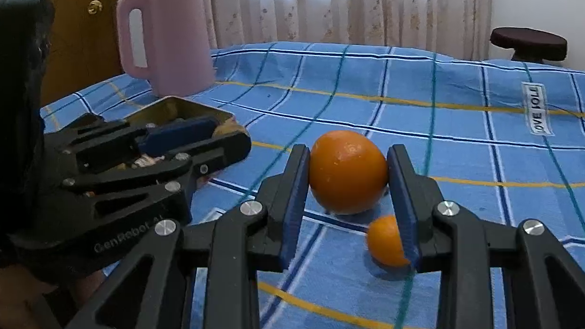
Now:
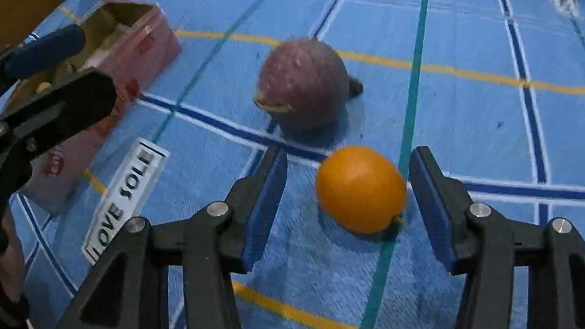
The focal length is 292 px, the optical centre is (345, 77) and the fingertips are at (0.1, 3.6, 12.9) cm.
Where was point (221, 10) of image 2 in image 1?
[274, 128]
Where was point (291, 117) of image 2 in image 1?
[336, 198]
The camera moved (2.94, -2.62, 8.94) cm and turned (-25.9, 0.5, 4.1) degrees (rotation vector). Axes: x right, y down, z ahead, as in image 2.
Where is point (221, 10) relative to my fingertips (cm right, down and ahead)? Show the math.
In image 1: (274, 128)
Lens distortion: too large to triangulate
Depth by eye ≈ 26.8 cm
Right of the camera ≈ -12.4 cm
Down from the camera ≈ -6.7 cm
From the fingertips = (right, down, depth) - fingertips = (-12.4, -6.7, 26.8) - (0.1, 3.6, 12.9) = (-12.5, -10.3, 13.9) cm
Is that point where the fingertips would close? no
